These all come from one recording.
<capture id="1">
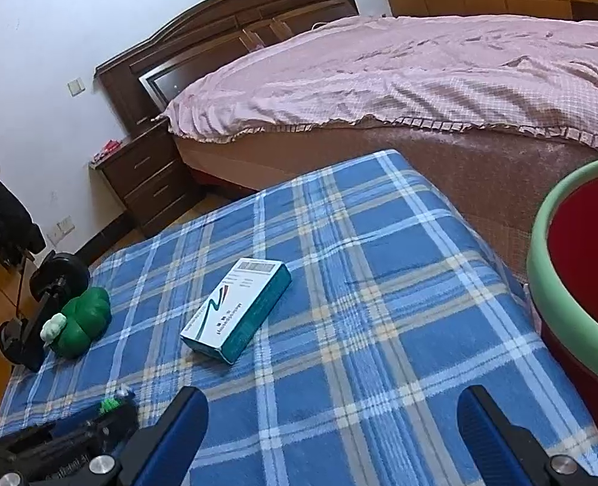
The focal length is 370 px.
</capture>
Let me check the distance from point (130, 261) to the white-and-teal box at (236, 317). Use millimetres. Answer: It's about 268 millimeters.
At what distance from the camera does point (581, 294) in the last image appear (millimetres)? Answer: About 290 millimeters.
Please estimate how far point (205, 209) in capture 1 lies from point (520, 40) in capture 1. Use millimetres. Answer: Roughly 1640 millimeters.
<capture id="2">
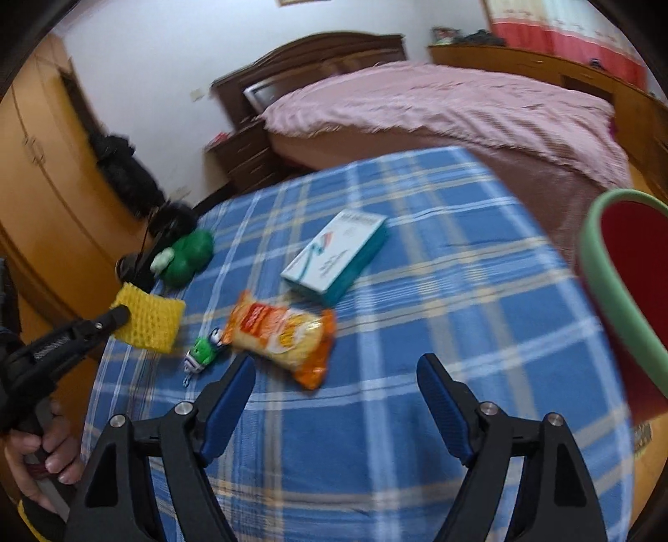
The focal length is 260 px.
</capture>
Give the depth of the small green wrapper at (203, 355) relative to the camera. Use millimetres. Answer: Close to 183 millimeters.
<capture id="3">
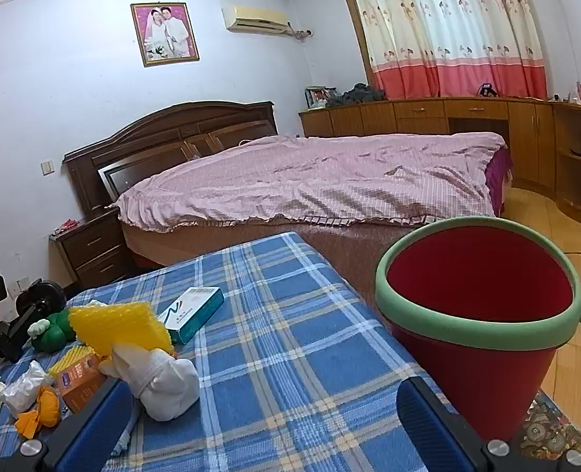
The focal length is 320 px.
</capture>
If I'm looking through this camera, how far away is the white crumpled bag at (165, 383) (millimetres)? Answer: The depth is 212 millimeters.
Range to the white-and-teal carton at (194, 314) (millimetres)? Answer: It's roughly 333 millimeters from the lens.
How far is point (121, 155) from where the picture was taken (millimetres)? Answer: Approximately 2104 millimeters.
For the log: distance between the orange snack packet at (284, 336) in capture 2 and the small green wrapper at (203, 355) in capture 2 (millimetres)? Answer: 80 millimeters
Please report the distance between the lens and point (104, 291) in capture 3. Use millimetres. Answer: Estimated at 498 millimeters.
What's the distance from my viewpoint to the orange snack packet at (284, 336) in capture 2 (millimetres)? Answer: It's roughly 161 millimeters from the lens.
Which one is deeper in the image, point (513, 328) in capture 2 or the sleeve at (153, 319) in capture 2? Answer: The sleeve at (153, 319) in capture 2 is farther.
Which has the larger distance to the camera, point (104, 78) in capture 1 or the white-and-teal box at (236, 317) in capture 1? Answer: Point (104, 78) in capture 1 is more distant.
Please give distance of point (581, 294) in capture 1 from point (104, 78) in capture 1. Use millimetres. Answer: It comes to 2289 millimeters.
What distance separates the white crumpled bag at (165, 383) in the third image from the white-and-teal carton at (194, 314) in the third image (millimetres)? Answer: ~124 millimeters
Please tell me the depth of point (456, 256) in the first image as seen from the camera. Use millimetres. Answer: Somewhere near 248 millimeters.
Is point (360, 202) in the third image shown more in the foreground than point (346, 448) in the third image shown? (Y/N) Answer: N
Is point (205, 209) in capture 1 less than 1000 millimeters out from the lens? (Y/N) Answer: N
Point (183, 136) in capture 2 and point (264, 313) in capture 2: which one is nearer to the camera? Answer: That would be point (264, 313) in capture 2.
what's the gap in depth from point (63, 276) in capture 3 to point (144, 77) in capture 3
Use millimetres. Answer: Estimated 363 millimeters.
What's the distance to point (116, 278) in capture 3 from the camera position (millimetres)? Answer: Roughly 1828 millimeters.
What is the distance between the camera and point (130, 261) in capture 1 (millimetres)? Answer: Approximately 454 millimeters.
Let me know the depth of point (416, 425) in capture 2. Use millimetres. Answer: Depth: 120 millimeters.
